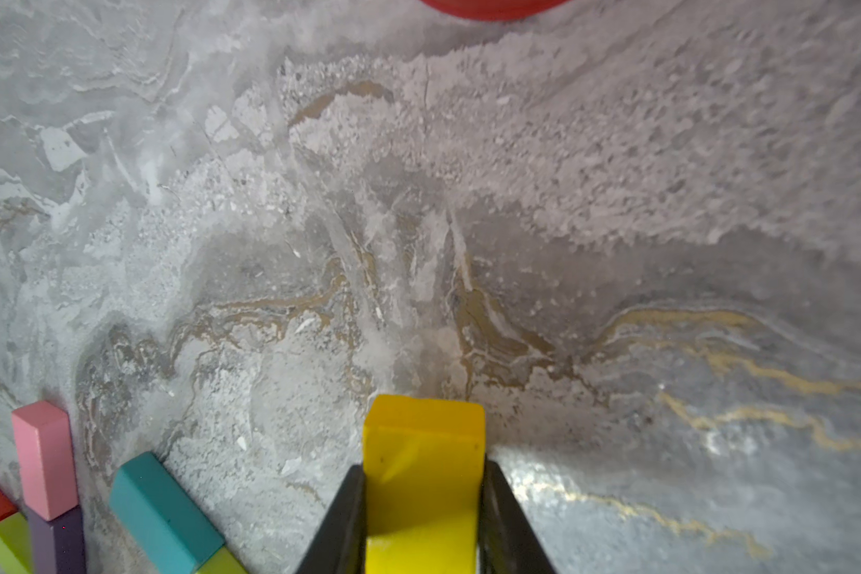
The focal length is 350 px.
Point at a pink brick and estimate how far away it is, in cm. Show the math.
Location: (41, 427)
Edge pixels: (38, 402), (53, 518)
Size in pixels = √((53 - 38)² + (518 - 402)²) = 117 px
Actual size ≈ 6.7 cm
Distance from the camera = focal length · actual size / size in pixels = 350 · 6.7 / 117 = 20.0 cm
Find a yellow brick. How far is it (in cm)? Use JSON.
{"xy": [422, 436], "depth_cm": 8.2}
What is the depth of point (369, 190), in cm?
11.2
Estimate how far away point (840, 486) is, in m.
0.078
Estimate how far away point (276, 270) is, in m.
0.131
